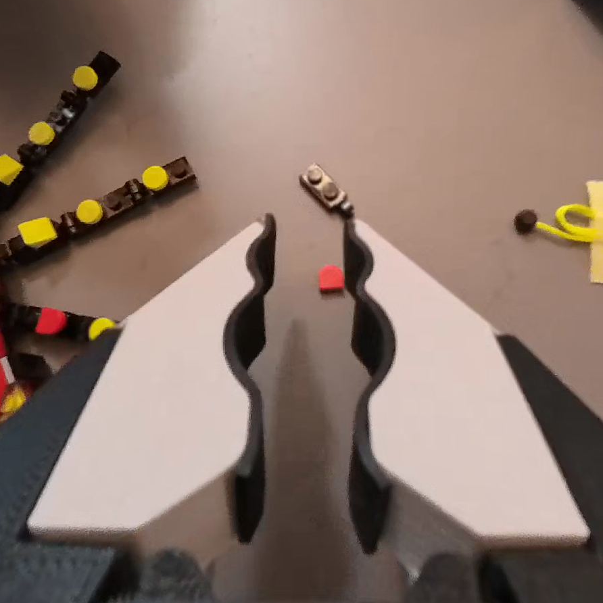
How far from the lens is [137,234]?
184mm

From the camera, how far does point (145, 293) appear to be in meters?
0.180

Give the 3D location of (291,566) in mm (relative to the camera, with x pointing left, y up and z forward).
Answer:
(3, -74, 159)

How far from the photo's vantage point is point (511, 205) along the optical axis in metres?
0.176

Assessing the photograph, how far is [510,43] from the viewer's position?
0.188 metres

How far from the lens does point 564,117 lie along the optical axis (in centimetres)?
18.1

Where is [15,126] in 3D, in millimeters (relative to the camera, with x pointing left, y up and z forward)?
(104, 64, 197)

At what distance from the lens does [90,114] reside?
7.70 inches

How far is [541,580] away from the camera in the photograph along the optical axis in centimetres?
6.0

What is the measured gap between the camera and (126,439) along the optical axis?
7.6cm

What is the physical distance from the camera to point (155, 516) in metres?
0.067

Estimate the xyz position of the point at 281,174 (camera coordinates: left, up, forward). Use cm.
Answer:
(0.7, 4.4, 18.5)
